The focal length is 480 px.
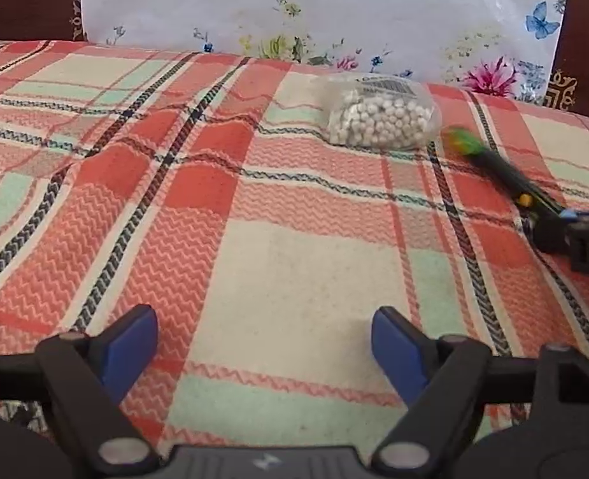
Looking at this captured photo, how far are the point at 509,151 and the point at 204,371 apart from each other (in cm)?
25.3

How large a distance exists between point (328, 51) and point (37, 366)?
15.29 inches

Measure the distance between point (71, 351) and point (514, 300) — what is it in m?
0.164

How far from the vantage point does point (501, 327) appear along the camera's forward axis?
6.64 inches

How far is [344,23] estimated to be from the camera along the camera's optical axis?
391 mm

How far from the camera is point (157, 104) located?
284 millimetres

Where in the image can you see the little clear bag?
[383,113]

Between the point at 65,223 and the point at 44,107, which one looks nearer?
the point at 65,223

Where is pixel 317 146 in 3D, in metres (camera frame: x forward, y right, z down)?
(0.258, 0.013, -0.051)

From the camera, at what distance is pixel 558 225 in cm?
18.5

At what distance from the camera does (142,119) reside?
26.3 cm

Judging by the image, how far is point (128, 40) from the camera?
0.415 m

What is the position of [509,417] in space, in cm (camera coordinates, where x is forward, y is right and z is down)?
(13.5, 6.9, 5.8)

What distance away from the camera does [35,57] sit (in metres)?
0.350

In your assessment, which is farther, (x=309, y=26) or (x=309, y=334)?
(x=309, y=26)

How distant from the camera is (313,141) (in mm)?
261

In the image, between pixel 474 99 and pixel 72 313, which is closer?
pixel 72 313

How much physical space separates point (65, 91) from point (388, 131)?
0.718 feet
